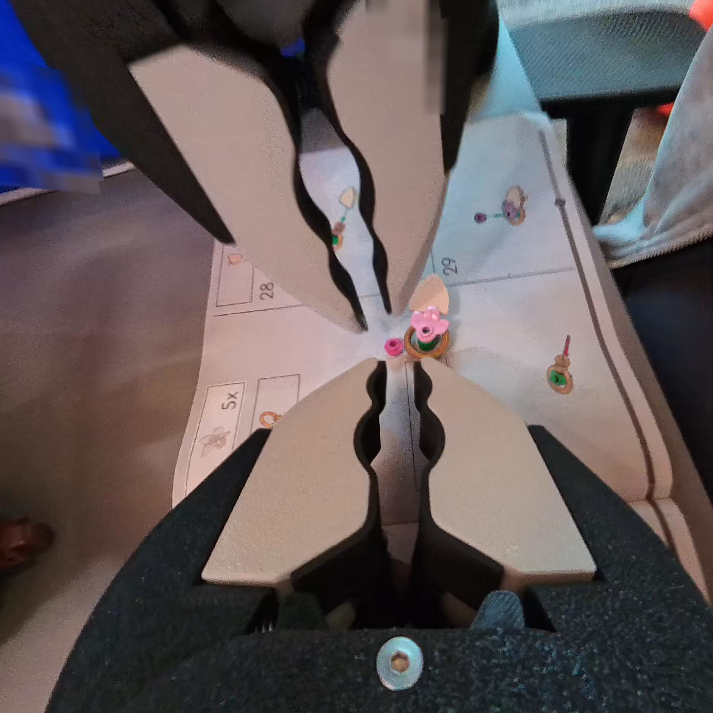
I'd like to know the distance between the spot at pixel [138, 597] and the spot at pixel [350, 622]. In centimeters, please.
8.8 centimeters
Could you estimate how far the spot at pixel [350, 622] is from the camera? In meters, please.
0.126 meters.
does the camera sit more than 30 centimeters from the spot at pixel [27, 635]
No.
